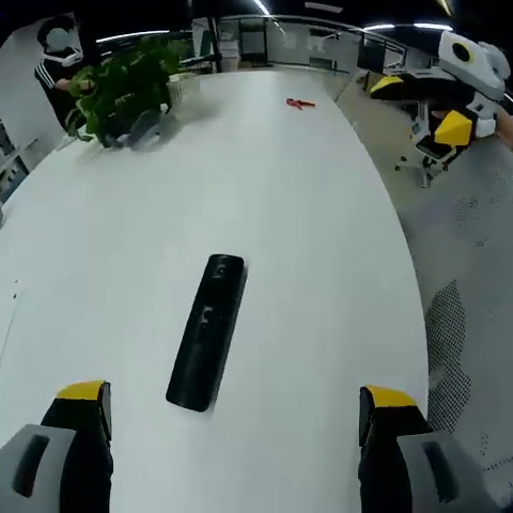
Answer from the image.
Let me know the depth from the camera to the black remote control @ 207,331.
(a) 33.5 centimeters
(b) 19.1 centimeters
(b)
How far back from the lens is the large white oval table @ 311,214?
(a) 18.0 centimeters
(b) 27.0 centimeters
(b)
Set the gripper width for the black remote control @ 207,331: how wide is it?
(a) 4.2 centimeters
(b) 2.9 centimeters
(a)
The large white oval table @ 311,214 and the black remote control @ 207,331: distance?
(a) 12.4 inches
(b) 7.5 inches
(b)
